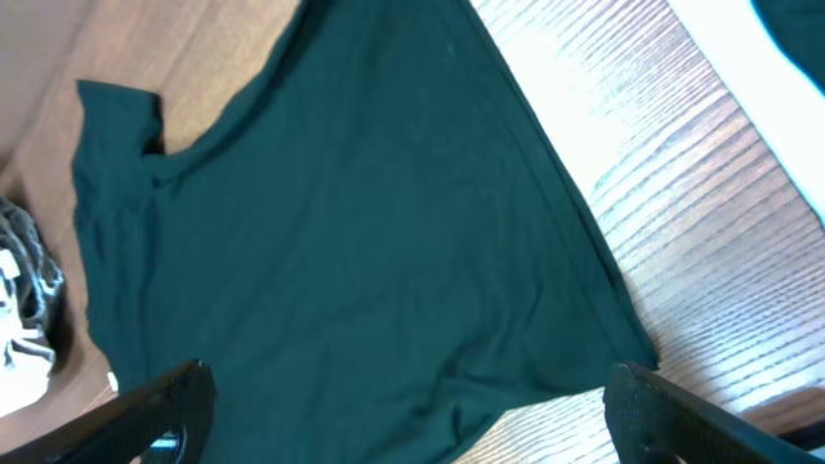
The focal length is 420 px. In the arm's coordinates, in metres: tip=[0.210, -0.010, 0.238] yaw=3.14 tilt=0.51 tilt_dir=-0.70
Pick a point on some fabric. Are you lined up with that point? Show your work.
Fabric: at (356, 253)
Spot straight below the gripper: (536, 244)
Offset right in the picture ≈ -0.161 m
Offset up in the picture ≈ -0.018 m
Picture right, in the arm's axes = (cos(yaw), sin(yaw)) = (cos(3.14), sin(3.14)) = (-1.000, 0.002)
Picture up, in the arm's axes = (-sin(yaw), cos(yaw)) = (-0.002, -1.000)
Move = offset right * picture right + offset up * picture up = -0.161 * (-1.000, 0.002) + (-0.018) * (-0.002, -1.000) = (0.161, 0.018) m
Goal = tip + move = (0.210, -0.010) + (0.161, 0.018) = (0.371, 0.008) m
Distance to move = sqrt(0.161^2 + 0.018^2) = 0.162 m
Lined up (within 0.02 m)? 0.162 >= 0.02, so no
